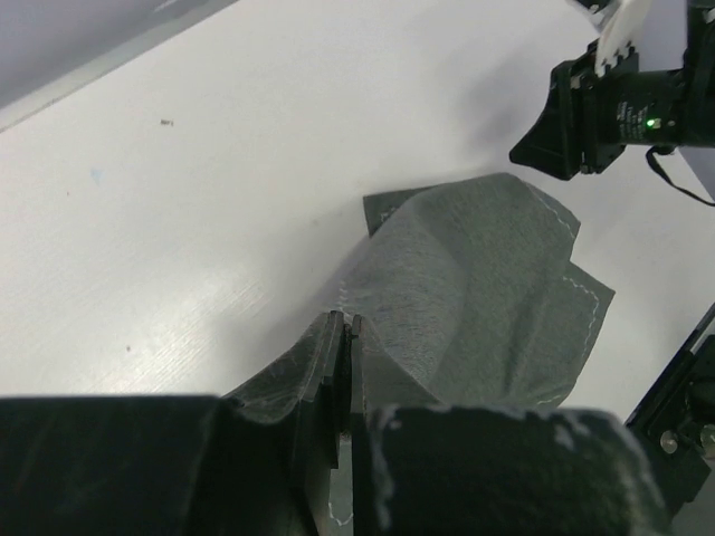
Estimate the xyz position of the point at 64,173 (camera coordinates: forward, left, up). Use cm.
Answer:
(40.5, 27.9, 9.2)

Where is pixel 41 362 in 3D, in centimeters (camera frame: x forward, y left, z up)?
(38.6, 28.6, -8.1)

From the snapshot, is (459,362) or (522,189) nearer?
(459,362)

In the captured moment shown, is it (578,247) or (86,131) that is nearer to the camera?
(86,131)

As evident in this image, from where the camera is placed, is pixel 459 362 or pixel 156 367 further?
pixel 459 362

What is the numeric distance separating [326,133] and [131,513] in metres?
0.49

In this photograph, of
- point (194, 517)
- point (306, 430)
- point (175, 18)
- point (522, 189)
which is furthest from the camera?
point (522, 189)

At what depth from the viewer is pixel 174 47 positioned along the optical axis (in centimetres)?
44.6

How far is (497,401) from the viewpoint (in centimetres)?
50.7

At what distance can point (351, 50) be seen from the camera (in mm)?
505

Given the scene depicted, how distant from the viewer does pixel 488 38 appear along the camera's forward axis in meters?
0.57

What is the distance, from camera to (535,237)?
0.54 m

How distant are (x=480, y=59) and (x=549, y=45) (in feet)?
0.39

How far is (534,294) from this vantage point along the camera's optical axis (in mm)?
541

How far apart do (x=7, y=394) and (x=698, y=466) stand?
81.8cm

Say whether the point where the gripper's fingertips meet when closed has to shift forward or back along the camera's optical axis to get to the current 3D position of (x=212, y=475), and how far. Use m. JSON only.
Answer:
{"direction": "back", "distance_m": 0.115}

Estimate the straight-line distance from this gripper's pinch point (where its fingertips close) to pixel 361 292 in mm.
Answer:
306

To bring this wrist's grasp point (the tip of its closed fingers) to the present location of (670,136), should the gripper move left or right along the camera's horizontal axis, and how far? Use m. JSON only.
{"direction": "right", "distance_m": 0.233}

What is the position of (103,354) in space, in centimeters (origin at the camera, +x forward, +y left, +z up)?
(40.1, 24.0, -7.6)

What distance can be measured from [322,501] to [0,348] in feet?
1.41

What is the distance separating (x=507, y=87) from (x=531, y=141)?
7.62 inches

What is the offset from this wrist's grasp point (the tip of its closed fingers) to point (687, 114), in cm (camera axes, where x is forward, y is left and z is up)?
(15.5, -23.4, 12.7)

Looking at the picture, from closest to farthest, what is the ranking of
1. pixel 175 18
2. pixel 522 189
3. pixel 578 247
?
pixel 175 18
pixel 522 189
pixel 578 247

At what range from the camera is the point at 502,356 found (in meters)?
0.52

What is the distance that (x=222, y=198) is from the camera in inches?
17.58

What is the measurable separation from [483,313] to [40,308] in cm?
45.0

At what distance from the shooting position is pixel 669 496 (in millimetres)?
575
